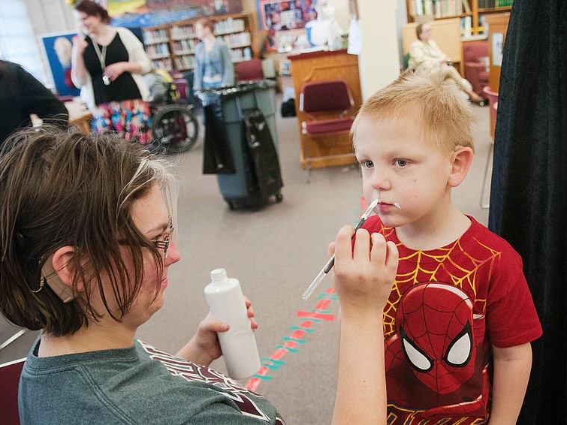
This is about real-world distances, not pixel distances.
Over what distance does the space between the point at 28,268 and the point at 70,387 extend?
181mm

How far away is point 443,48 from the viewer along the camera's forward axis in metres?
7.31

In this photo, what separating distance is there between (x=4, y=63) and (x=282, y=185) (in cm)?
254

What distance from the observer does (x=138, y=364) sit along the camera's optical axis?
76 centimetres

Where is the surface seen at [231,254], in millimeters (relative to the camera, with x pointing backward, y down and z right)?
(-3411, 290, -360)

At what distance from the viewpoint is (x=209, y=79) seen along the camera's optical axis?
5.84m

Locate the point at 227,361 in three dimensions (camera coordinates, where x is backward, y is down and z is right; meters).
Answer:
(-1.18, 0.36, -0.13)

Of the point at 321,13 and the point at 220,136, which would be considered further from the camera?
the point at 321,13

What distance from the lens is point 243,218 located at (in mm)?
4081

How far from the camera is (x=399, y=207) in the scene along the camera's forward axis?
879mm

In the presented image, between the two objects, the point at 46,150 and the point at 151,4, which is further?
the point at 151,4

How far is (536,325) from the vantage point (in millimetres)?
899

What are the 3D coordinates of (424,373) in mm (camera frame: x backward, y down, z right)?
(-960, 316, 277)

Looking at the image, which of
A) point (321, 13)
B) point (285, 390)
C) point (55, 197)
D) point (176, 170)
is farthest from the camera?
point (321, 13)

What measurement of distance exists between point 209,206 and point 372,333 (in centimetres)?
390

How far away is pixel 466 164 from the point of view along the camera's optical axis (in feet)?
3.04

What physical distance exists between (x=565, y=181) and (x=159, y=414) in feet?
2.79

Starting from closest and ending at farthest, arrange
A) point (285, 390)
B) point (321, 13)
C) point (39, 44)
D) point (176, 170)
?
point (176, 170) < point (285, 390) < point (321, 13) < point (39, 44)

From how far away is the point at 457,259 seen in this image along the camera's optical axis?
0.91m

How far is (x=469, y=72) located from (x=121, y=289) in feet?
24.6

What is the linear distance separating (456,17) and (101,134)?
28.1 ft

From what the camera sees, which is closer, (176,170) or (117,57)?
(176,170)

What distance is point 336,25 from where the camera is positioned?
5.24 m
